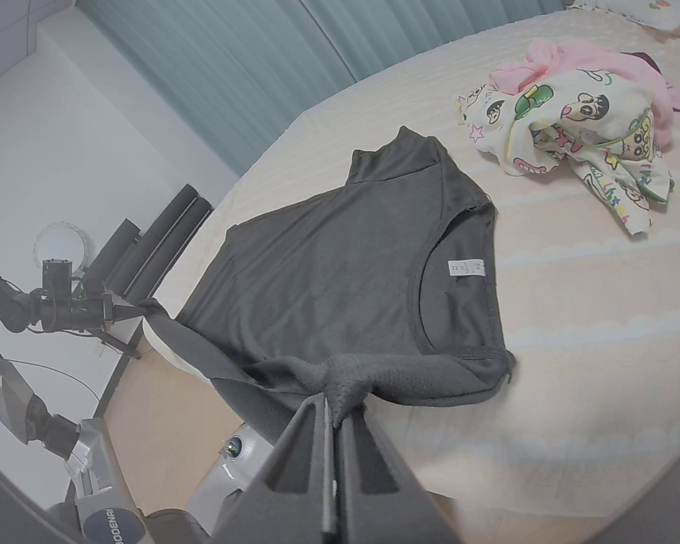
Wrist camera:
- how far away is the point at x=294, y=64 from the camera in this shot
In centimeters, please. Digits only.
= 139.3
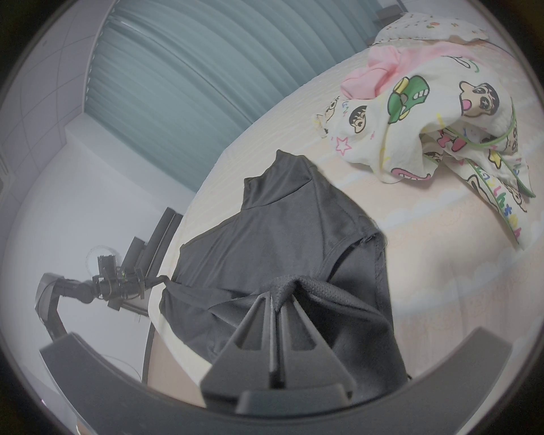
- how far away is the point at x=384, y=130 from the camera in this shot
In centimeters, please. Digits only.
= 9.4
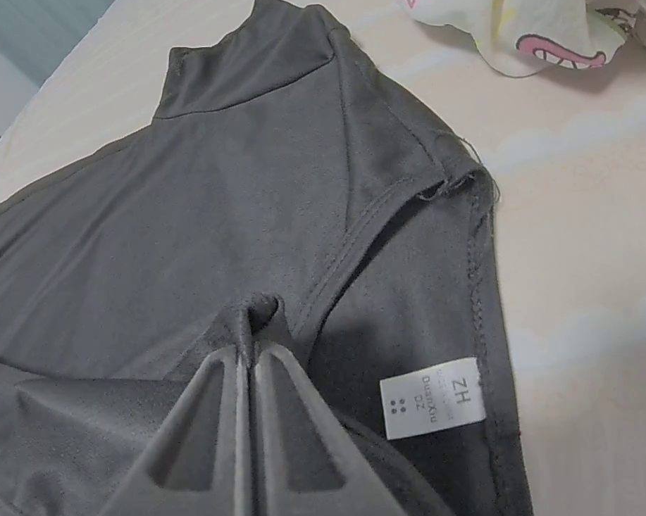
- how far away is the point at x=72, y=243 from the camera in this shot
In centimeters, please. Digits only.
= 24.5
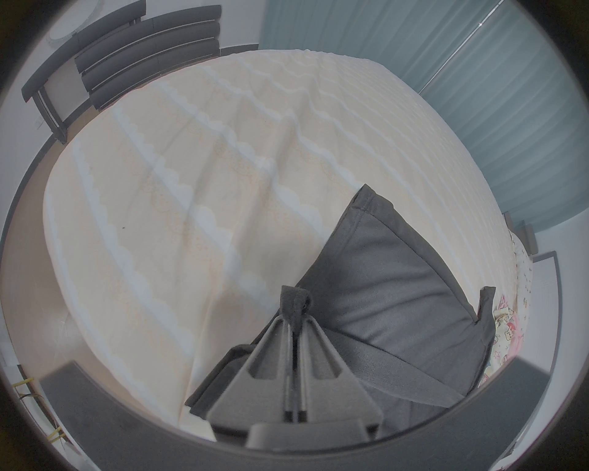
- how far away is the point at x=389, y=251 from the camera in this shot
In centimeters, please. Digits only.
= 15.4
